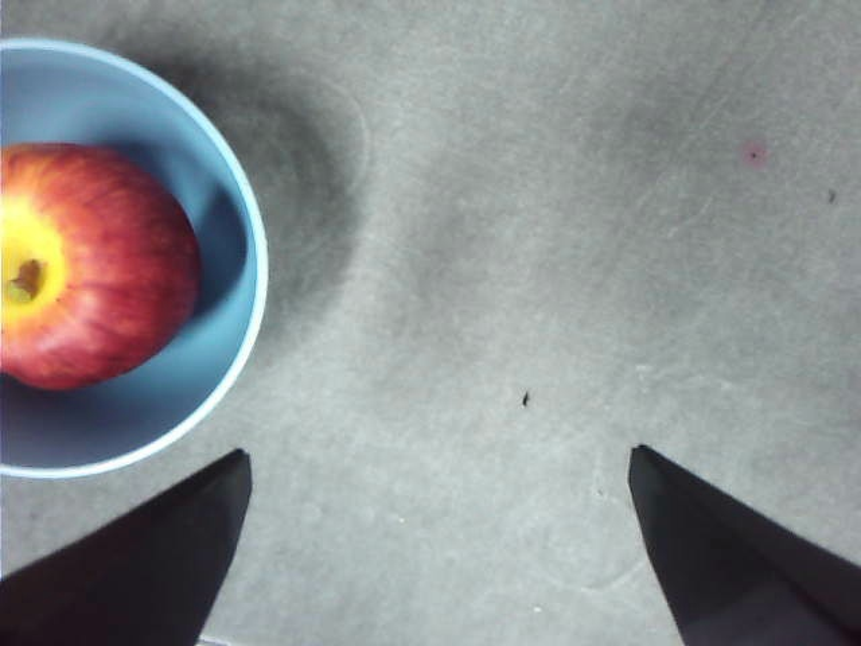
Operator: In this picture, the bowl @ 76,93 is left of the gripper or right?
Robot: The answer is left.
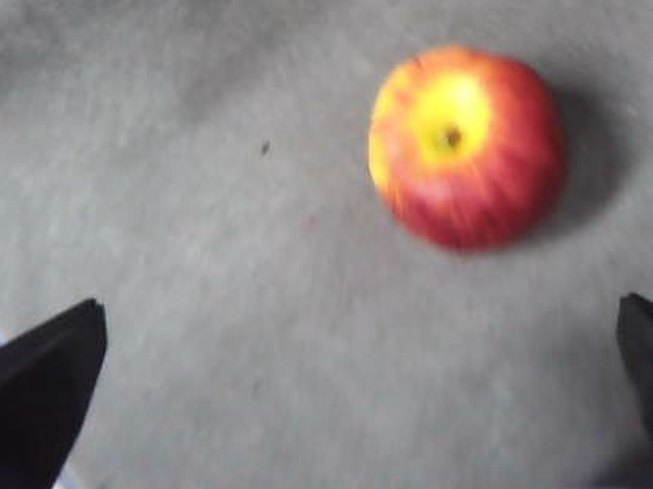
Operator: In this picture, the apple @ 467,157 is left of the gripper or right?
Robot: The answer is right.
